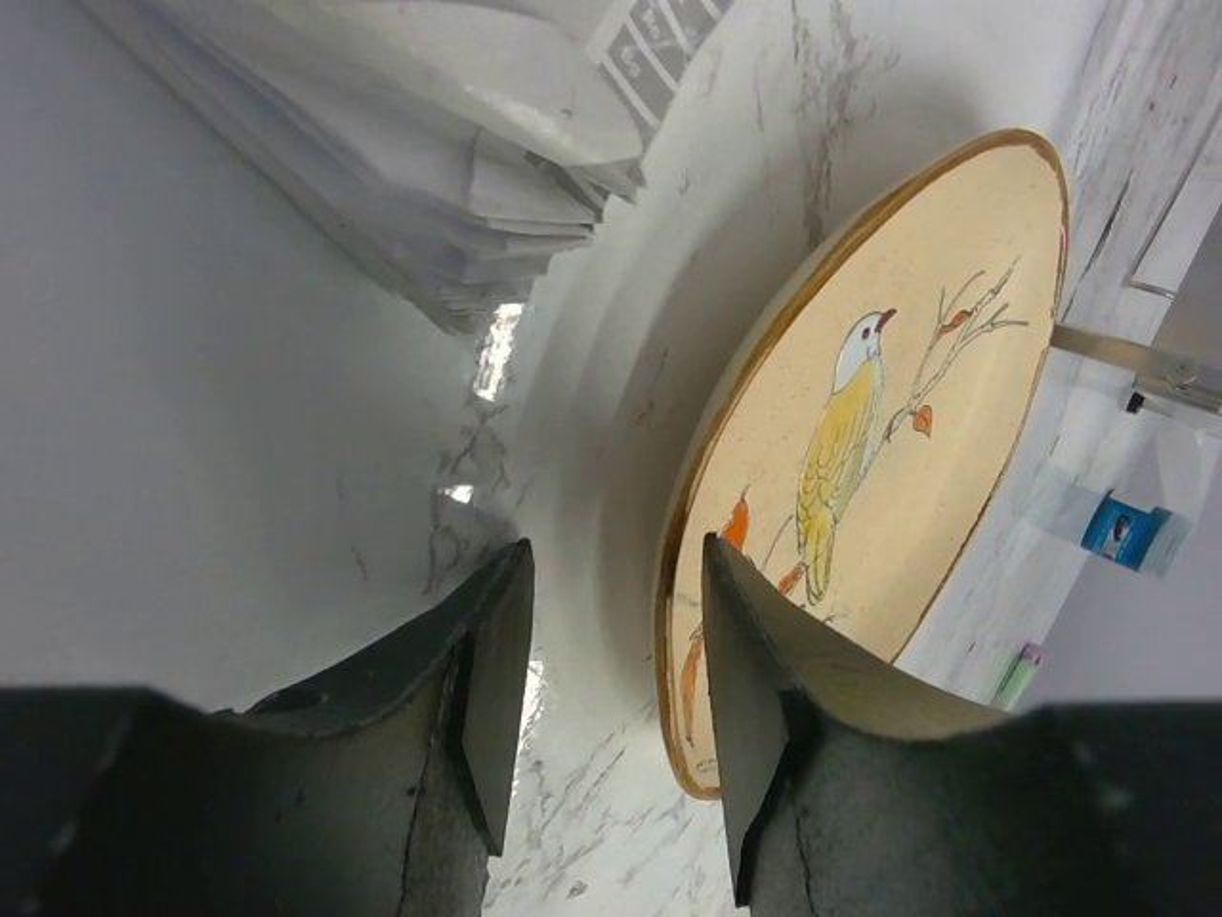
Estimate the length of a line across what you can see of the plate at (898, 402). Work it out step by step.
Actual size: about 17.4 cm
Edges: (678, 776), (1018, 131)
Size in the image = sqrt((1018 - 678)^2 + (776 - 131)^2) = 729 px
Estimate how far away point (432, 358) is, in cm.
11.8
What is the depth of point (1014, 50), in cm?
21.3
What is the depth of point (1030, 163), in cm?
18.6
